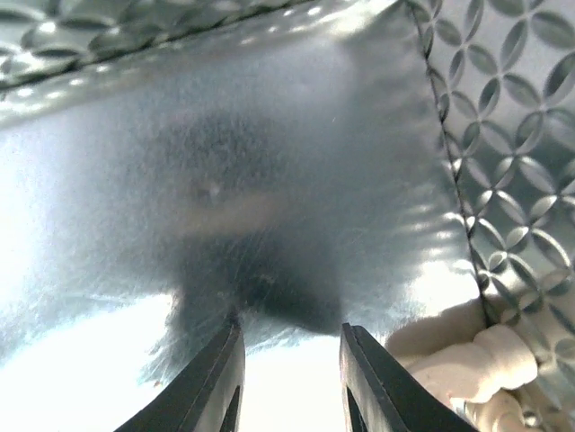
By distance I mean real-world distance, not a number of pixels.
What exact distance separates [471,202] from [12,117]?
4.75 inches

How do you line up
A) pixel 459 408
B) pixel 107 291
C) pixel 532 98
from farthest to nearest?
pixel 459 408
pixel 107 291
pixel 532 98

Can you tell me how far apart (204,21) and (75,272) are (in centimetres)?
7.1

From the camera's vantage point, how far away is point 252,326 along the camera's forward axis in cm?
10.0

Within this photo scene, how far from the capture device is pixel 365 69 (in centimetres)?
9.6

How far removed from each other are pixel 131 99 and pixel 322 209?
5.7 centimetres

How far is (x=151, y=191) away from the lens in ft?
0.298

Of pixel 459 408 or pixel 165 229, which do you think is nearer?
pixel 165 229

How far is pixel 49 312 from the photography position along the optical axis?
0.295 feet

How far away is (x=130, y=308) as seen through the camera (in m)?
0.093

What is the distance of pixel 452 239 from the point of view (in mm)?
107

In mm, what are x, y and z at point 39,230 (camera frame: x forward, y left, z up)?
(87, 63, -3)

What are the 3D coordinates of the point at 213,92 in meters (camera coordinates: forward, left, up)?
(0.090, 0.020, 0.033)

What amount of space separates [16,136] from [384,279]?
103 millimetres

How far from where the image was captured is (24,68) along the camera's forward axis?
79 millimetres

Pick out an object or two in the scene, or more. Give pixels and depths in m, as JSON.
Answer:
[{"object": "small metal tray", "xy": [269, 162], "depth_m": 0.095}]

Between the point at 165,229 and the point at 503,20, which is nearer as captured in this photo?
the point at 503,20

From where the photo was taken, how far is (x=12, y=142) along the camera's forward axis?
3.28 inches
